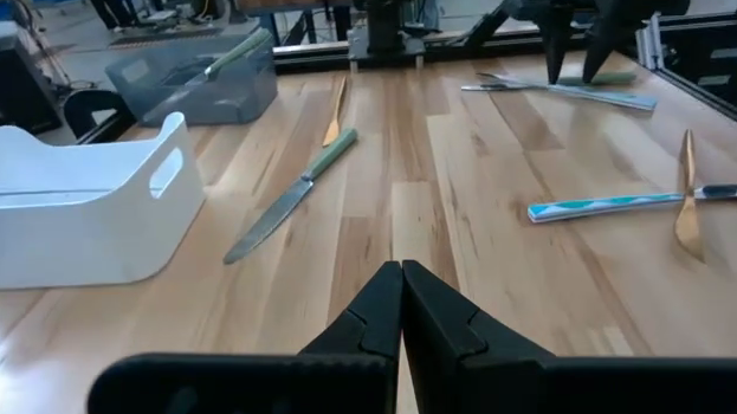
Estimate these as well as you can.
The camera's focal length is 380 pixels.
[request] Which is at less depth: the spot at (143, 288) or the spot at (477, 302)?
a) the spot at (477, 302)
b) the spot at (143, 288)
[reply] a) the spot at (477, 302)
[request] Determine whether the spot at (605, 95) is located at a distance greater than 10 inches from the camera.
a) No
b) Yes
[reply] b) Yes
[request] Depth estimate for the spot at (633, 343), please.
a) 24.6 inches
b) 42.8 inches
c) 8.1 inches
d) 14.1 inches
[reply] c) 8.1 inches
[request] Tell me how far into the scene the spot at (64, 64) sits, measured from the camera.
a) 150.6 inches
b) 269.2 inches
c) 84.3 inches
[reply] a) 150.6 inches
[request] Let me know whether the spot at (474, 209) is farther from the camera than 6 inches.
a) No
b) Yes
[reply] b) Yes
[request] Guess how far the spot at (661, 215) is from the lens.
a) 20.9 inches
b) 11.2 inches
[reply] b) 11.2 inches
